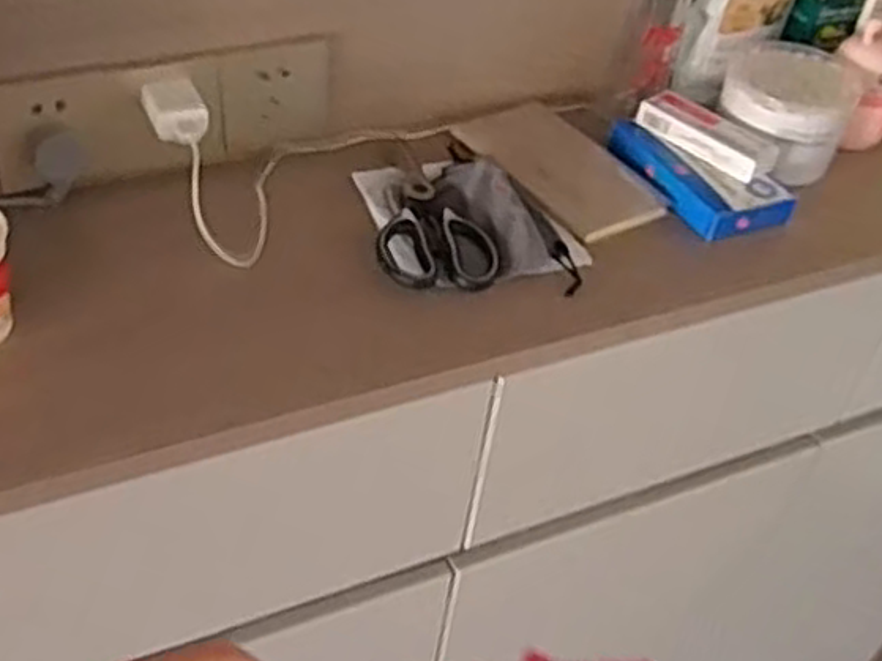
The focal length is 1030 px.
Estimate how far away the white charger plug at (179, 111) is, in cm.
74.7
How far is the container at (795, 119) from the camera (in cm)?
88.0
